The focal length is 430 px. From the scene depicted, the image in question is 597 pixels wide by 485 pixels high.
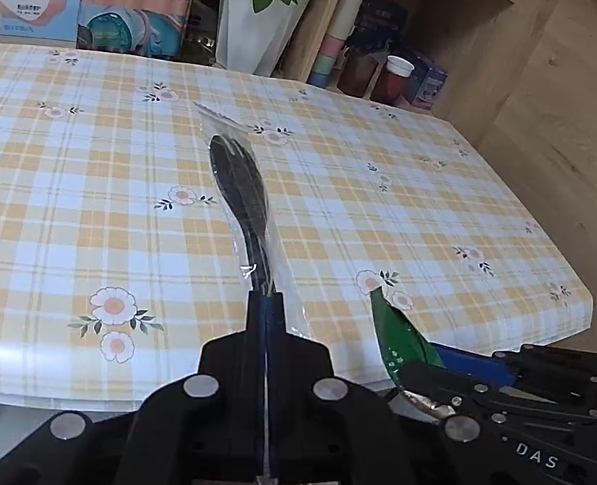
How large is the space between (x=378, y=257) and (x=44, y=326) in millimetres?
366

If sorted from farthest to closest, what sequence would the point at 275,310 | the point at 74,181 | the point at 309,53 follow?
the point at 309,53 > the point at 74,181 > the point at 275,310

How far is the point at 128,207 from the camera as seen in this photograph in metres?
0.413

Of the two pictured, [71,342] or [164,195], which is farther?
[164,195]

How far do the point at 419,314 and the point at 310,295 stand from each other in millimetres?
130

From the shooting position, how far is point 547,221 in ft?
2.808

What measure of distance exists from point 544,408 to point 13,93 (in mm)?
651

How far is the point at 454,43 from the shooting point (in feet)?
3.144

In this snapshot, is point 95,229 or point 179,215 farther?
point 179,215

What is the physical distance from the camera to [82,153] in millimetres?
440

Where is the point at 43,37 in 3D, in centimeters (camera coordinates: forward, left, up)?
(65.5, 49.4, 38.9)

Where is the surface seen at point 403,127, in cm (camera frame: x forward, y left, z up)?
(83.2, -21.6, 22.8)

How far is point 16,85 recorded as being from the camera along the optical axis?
1.575 feet

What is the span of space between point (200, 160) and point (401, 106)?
657 mm

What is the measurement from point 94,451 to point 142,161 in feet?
1.478

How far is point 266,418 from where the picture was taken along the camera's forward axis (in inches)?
3.22

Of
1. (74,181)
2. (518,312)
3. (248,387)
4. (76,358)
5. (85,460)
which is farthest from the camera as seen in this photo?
(518,312)

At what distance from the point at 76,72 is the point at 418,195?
56.8 cm

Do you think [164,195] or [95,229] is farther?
[164,195]

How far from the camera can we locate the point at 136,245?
1.257 ft

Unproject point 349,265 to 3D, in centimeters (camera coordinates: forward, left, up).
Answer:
(47.7, -5.7, -2.6)

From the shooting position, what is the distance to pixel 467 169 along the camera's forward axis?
800 mm

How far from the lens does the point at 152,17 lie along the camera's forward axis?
0.635 meters
